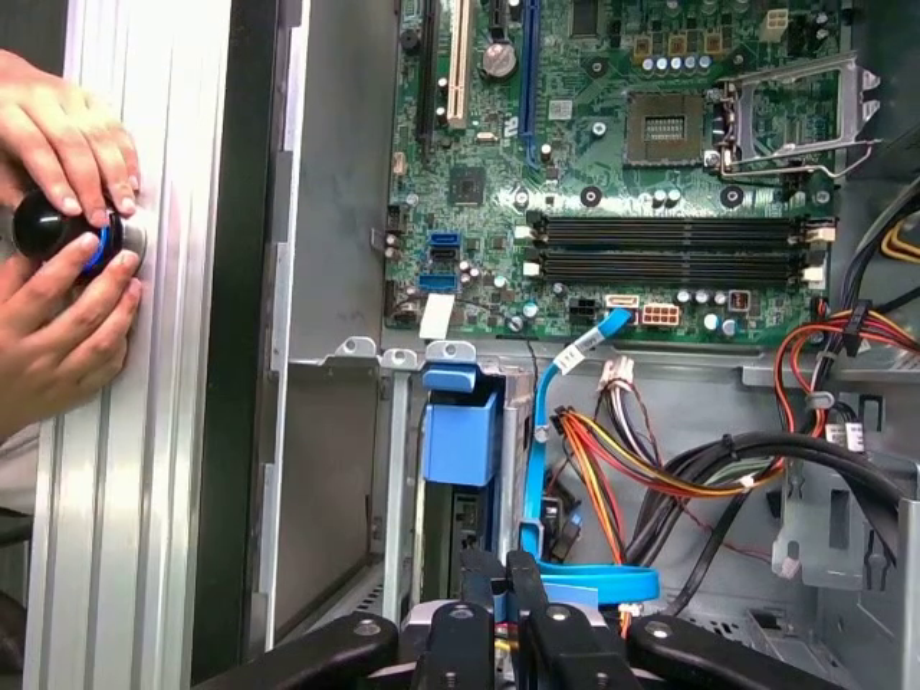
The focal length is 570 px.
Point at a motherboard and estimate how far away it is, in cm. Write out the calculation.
Pixel: (577, 135)
Endpoints: (393, 158), (834, 175)
Size in pixels = √((834 - 393)² + (175 - 158)²) = 441 px
Actual size ≈ 24.0 cm
Depth = focal length × actual size / size in pixels = 570 × 24.0 / 441 = 31.0 cm
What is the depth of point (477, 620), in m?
0.109
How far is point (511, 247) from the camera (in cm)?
32.8
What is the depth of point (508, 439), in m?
0.196
